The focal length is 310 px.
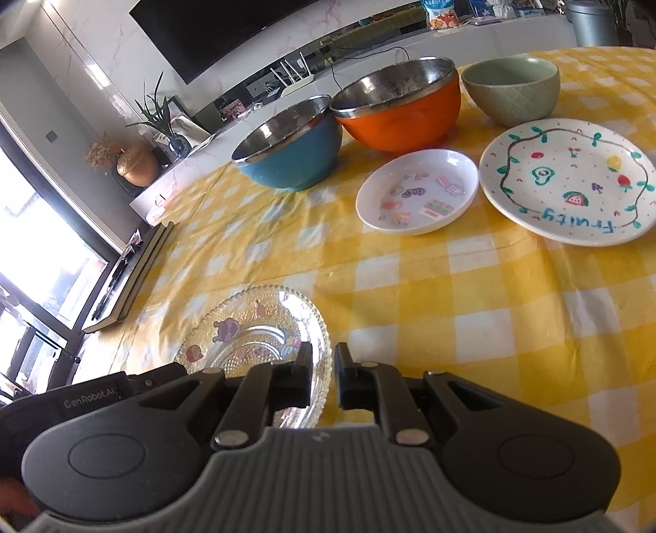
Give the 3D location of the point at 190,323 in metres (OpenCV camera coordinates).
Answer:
(-0.125, 0.045, 0.269)

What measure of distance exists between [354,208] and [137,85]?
2114mm

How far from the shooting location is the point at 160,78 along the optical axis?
1426 millimetres

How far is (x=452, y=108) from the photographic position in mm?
209

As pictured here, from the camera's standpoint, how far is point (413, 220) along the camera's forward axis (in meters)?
0.204

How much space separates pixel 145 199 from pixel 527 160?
7.729ft

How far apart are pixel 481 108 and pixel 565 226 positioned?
0.147m

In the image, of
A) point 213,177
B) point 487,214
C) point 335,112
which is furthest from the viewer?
point 213,177

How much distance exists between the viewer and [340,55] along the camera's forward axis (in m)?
1.307

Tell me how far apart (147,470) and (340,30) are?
1.755 m

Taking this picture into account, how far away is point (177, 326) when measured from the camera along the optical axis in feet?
0.909

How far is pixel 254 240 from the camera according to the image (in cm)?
30.3

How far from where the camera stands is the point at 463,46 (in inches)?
38.22

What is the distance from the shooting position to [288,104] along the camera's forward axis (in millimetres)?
1360

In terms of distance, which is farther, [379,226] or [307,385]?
[379,226]

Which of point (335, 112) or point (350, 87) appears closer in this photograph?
point (335, 112)

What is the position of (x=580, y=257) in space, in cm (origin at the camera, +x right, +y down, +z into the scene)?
(14.0, -1.0, 12.3)

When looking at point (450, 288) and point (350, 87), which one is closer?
point (450, 288)

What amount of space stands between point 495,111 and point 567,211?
117mm

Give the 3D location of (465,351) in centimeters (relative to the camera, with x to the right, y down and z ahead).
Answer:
(6.8, 3.6, 13.4)

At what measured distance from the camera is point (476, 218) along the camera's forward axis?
17.9 centimetres

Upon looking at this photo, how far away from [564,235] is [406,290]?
99mm

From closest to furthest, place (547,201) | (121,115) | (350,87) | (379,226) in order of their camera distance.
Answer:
1. (547,201)
2. (379,226)
3. (350,87)
4. (121,115)
